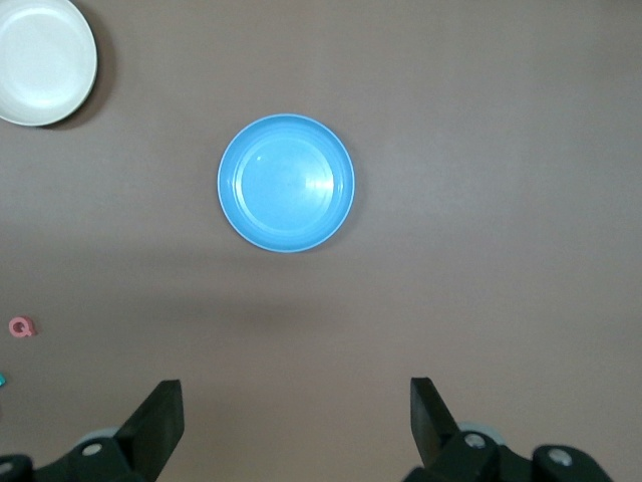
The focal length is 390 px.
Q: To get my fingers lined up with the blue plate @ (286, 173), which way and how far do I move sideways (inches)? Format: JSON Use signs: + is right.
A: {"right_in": -1.6}
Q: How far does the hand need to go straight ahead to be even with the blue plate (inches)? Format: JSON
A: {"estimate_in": 16.8}
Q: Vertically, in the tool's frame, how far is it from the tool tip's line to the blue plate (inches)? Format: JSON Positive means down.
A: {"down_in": -4.5}
